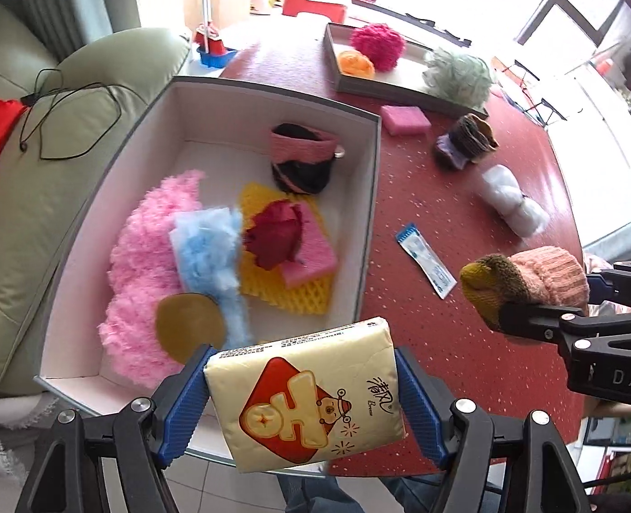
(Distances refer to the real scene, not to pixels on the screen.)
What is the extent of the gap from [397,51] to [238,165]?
0.349m

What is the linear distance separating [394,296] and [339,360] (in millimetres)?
196

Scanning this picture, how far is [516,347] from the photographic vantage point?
28.9 cm

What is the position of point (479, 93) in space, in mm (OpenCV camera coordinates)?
(270, -269, 343)

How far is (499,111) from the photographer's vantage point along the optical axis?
0.488m

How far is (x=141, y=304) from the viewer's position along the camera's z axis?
6.38 inches

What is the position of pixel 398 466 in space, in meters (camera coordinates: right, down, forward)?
(0.088, 0.211, 0.217)

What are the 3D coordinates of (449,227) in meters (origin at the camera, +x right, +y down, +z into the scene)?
(0.170, -0.038, 0.325)

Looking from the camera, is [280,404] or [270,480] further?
[270,480]

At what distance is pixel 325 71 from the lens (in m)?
0.391

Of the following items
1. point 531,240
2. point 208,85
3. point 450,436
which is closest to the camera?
point 450,436

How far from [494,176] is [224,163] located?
0.354 metres

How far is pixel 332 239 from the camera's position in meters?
0.284

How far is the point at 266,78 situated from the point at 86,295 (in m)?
0.372

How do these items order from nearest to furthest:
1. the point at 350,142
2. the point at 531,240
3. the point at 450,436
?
1. the point at 450,436
2. the point at 350,142
3. the point at 531,240

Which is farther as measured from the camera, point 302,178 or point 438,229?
point 438,229

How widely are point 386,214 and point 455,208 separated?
111 mm

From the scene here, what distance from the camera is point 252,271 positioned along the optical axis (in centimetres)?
21.5

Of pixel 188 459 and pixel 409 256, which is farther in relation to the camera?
pixel 188 459

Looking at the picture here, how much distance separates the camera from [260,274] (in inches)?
8.61

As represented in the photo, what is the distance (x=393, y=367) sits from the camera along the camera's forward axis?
97mm

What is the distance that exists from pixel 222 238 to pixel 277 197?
117 mm

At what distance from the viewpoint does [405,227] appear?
30.5 centimetres
